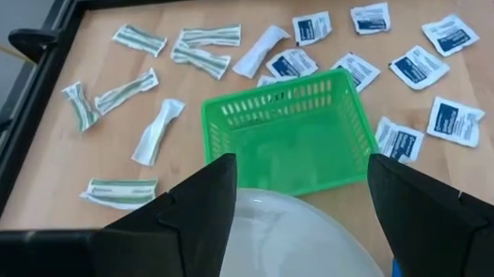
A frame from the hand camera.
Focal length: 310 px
Looking at this frame, how far are the fingertips from the green tray at <289, 130>? Answer in metres. Format: JSON
Answer: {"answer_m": 0.227}
tcp to the white packets at <454, 120> along the approach axis, how far
Answer in metres. Format: JSON
Answer: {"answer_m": 0.197}
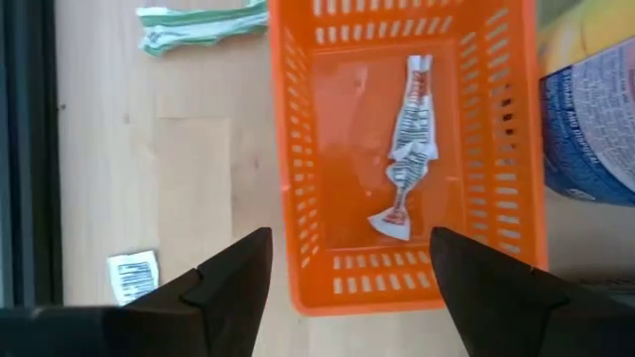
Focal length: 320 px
Looking at this frame, how far are the fingertips from the orange tray at <309, 199>? Answer in metres. Format: JSON
Answer: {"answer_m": 0.066}
tcp to the twisted strip at <407, 149> along the approach axis, how far
Answer in metres. Format: JSON
Answer: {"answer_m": 0.080}
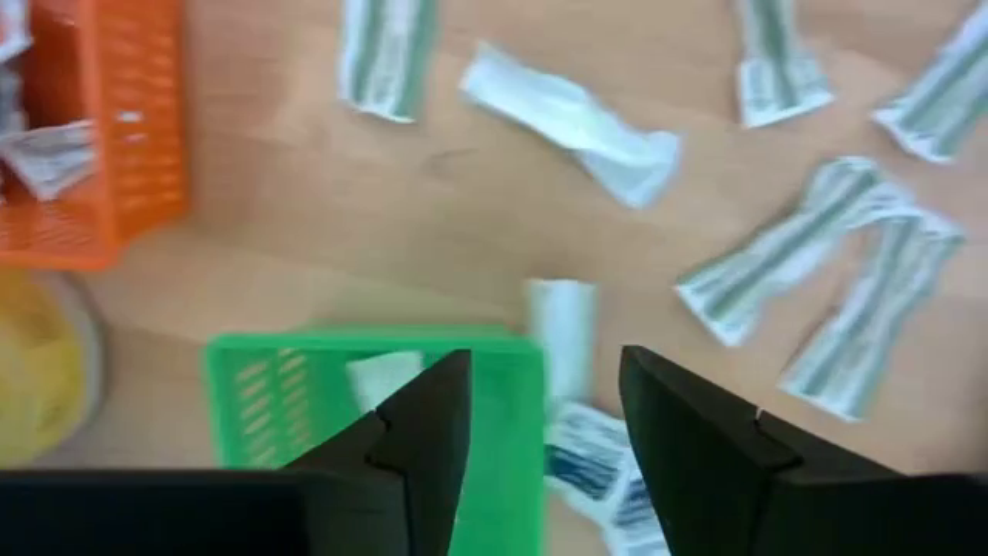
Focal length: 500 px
Looking at this frame, how far are the fingertips from the green tray at <311, 405>? Answer in metres. Format: JSON
Answer: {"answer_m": 0.158}
tcp to the pale packet at <383, 376> along the approach axis, how far
Answer in metres. Format: JSON
Answer: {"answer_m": 0.096}
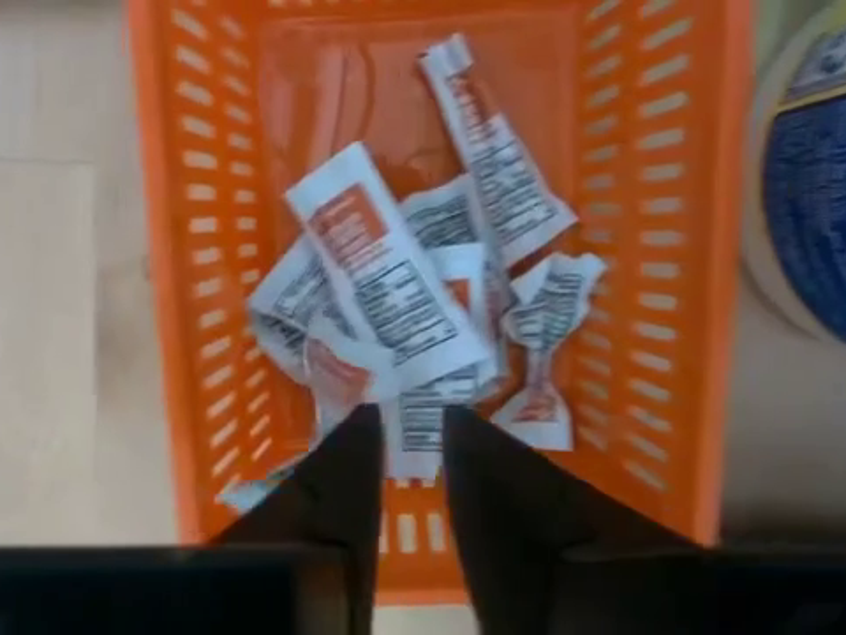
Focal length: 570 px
Looking at this frame, how far are the fingertips from the orange slotted plastic tray at <189, 265>? Answer in metres. Format: JSON
Answer: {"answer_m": 0.055}
